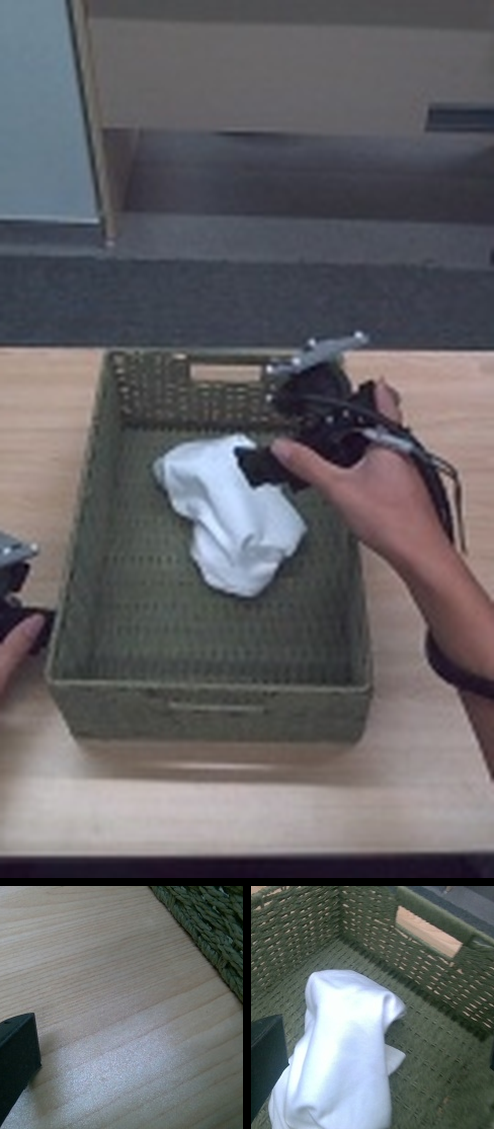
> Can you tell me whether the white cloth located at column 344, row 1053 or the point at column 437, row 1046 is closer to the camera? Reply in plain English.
That's the white cloth located at column 344, row 1053.
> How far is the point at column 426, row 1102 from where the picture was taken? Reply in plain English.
I'd say 0.234 meters.
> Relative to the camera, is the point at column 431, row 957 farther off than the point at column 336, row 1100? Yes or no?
yes
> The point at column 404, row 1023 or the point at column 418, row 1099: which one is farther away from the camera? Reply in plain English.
The point at column 404, row 1023, I'd say.
